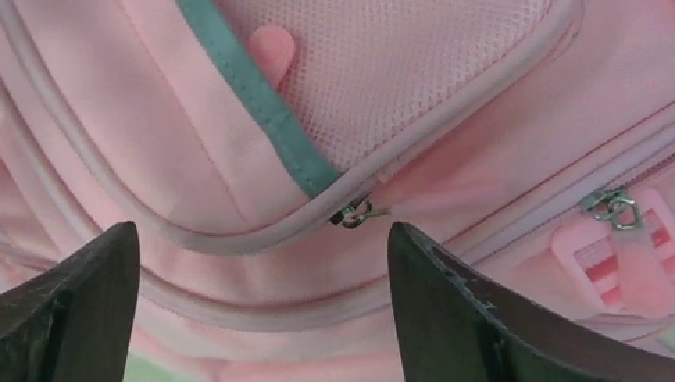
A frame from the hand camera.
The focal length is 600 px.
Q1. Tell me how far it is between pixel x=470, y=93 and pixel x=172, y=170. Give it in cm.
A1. 8.6 cm

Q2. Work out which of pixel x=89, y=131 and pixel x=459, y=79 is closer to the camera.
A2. pixel x=459, y=79

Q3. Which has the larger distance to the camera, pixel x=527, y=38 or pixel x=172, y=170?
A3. pixel x=172, y=170

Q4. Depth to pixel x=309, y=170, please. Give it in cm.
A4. 16.1 cm

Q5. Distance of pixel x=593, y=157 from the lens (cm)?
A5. 16.5 cm

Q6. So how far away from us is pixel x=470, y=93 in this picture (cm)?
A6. 15.1 cm

